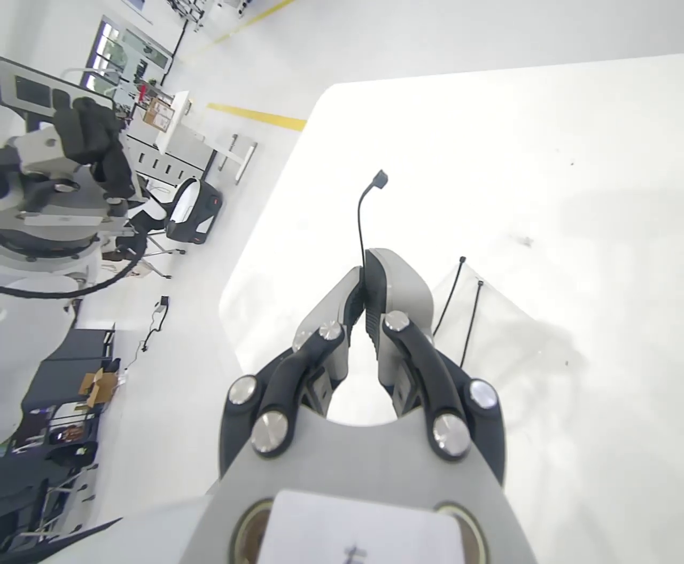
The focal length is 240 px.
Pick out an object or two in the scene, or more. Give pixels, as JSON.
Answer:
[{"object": "clear plastic sheet", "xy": [507, 314]}, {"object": "black zip tie", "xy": [360, 224]}]

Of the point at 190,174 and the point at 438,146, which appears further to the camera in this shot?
the point at 190,174

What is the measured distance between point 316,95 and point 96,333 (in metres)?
5.117

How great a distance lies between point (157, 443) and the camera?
2.345 m

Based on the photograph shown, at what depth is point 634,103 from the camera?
206 millimetres

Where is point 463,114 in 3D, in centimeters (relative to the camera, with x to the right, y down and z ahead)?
(13.0, -19.4, 30.7)

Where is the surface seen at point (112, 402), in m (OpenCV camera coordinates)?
(-3.601, 2.002, 3.420)

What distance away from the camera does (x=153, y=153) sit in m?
2.796

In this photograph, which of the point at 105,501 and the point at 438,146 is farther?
the point at 105,501

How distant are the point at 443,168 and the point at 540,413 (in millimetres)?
269

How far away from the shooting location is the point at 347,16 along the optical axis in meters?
1.977

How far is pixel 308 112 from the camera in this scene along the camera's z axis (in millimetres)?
2000

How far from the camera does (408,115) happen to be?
0.364 m

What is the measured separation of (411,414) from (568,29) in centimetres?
149.0

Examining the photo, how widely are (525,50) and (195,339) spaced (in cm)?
322.4

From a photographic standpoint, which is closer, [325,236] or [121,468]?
[325,236]

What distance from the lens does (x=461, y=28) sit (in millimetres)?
1229

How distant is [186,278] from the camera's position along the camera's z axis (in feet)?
9.569
